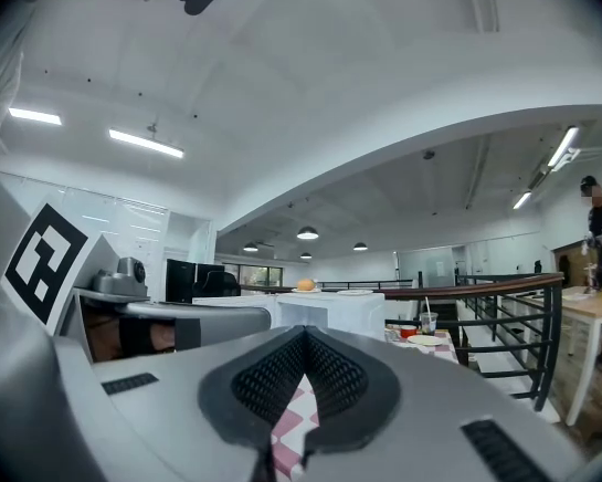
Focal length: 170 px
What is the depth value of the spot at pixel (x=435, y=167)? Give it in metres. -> about 2.66 m
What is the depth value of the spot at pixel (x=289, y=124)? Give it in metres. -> about 2.32 m
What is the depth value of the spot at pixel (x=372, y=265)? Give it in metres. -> about 5.53 m
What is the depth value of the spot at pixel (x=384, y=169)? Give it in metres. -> about 3.01 m
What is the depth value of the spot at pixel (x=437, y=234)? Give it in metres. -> about 4.19 m
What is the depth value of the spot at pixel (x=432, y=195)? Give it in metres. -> about 3.52 m
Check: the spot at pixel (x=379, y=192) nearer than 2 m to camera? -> no
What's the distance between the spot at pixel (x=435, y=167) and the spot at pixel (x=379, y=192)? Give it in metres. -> about 1.42 m
